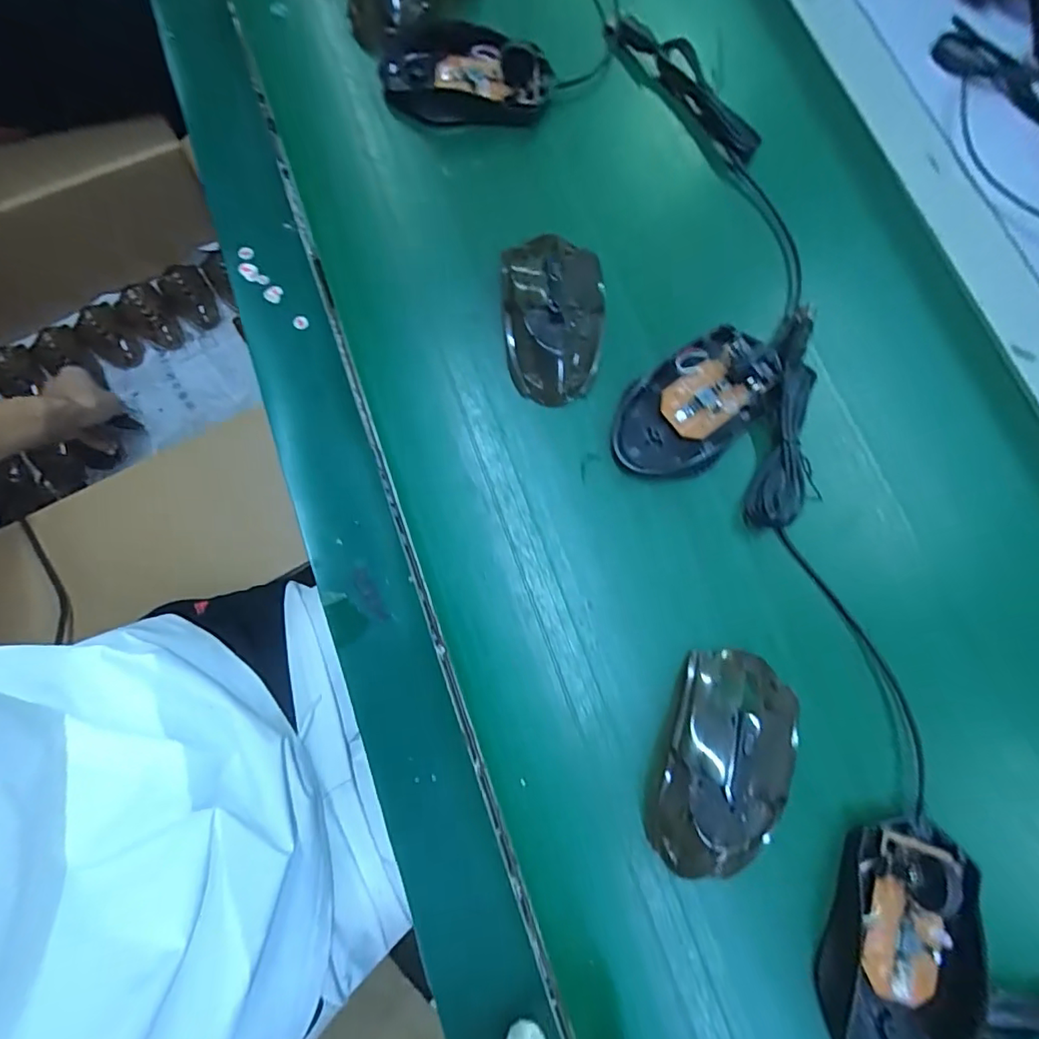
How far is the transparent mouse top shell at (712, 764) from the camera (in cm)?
25.7
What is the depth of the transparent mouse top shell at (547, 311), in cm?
30.9
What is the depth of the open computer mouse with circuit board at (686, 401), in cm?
30.1
